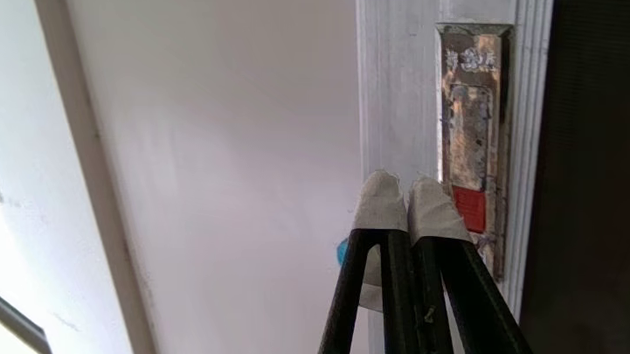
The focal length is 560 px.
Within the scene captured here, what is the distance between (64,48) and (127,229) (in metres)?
0.270

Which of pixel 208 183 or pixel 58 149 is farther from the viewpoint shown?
pixel 58 149

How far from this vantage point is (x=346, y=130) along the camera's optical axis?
51.3 centimetres

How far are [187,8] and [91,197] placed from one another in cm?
38.7

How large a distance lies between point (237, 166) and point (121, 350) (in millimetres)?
547

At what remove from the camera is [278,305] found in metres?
0.686

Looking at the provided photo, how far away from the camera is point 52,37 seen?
2.549 feet

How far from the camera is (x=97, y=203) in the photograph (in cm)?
86.8

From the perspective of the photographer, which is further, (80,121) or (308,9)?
(80,121)

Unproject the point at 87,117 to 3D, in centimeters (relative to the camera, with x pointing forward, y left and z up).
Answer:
(82.2, 31.5, 8.2)

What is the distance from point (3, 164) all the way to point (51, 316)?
0.339m

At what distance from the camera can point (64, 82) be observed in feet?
2.621

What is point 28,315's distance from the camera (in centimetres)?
158.9

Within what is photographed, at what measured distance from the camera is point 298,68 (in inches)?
20.66

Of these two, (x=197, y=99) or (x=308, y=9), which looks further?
(x=197, y=99)

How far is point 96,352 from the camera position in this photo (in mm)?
1094

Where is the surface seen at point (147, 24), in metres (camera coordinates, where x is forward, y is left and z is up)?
(0.653, 0.184, 0.167)
